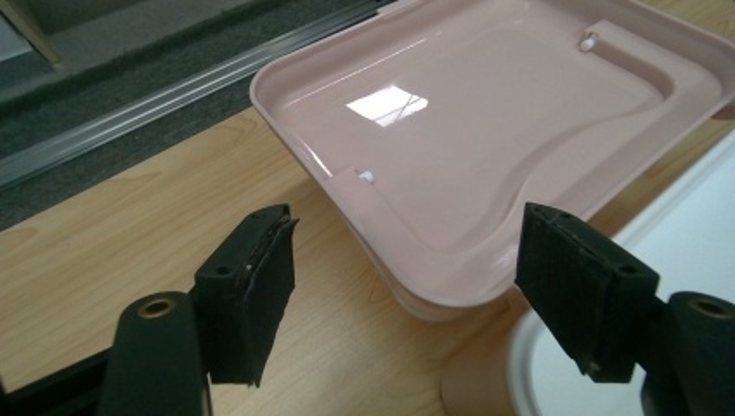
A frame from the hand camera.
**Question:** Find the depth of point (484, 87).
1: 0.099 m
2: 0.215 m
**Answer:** 2

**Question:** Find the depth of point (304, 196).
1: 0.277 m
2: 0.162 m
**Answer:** 1

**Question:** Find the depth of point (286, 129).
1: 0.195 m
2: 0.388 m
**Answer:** 1

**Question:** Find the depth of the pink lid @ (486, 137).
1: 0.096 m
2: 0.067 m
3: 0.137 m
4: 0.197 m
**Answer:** 4

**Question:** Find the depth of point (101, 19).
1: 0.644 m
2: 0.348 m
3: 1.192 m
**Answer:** 3

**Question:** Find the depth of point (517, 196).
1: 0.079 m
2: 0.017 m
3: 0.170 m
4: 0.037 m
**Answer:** 3

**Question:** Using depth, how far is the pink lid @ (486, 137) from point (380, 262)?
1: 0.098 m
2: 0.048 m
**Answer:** 1

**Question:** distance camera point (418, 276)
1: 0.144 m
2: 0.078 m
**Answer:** 1

